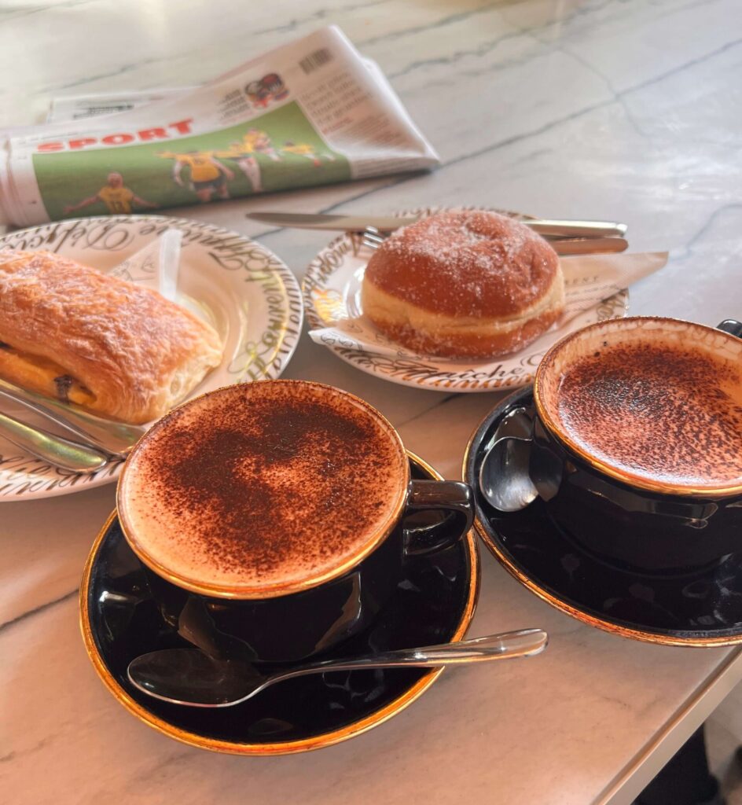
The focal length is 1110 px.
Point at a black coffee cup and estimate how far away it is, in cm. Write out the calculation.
Pixel: (323, 593)
Endpoints: (161, 610), (470, 499)
Apparent span = √((470 - 161)² + (610 - 499)²) = 328 px
Physical span ≈ 10.8 cm
Distance from the camera = focal length × physical span / apparent span = 1110 × 10.8 / 328 = 36.5 cm
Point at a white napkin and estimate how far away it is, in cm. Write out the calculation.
Pixel: (577, 300)
Endpoints: (311, 339), (666, 262)
Apparent span = √((666 - 311)² + (339 - 262)²) = 363 px
Physical span ≈ 18.7 cm
Distance from the camera = focal length × physical span / apparent span = 1110 × 18.7 / 363 = 57.2 cm
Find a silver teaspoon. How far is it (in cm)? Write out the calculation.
Pixel: (245, 677)
Endpoints: (133, 683), (545, 645)
Apparent span = √((545 - 133)² + (683 - 645)²) = 414 px
Physical span ≈ 13.6 cm
Distance from the camera = focal length × physical span / apparent span = 1110 × 13.6 / 414 = 36.5 cm
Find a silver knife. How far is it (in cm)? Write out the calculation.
Pixel: (398, 222)
Endpoints: (247, 215), (624, 229)
Apparent span = √((624 - 247)² + (229 - 215)²) = 377 px
Physical span ≈ 21.6 cm
Distance from the camera = focal length × physical span / apparent span = 1110 × 21.6 / 377 = 63.6 cm
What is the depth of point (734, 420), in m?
0.409
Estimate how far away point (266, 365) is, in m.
0.515
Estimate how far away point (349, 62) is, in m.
0.779
